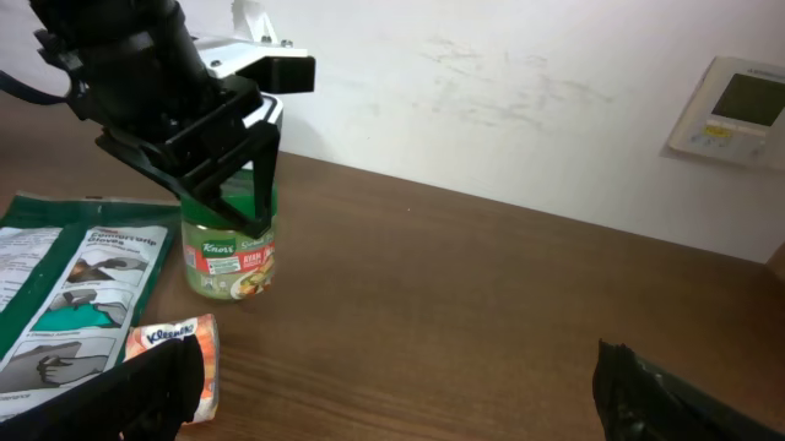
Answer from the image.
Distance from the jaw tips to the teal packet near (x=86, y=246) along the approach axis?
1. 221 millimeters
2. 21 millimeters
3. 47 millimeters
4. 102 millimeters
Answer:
1
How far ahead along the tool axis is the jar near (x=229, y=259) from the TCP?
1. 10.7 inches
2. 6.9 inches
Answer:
2
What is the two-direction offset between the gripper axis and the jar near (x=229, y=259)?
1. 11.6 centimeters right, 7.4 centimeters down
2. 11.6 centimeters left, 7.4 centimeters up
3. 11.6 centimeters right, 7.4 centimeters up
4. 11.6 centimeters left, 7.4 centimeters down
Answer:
4
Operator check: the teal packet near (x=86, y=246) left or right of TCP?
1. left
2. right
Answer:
1
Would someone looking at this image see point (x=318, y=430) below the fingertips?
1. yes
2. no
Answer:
1
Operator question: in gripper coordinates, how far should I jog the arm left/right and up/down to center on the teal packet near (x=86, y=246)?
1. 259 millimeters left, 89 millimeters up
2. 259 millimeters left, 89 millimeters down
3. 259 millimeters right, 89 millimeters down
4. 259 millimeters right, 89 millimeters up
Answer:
2
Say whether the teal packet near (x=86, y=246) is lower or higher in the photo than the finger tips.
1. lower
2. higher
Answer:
2
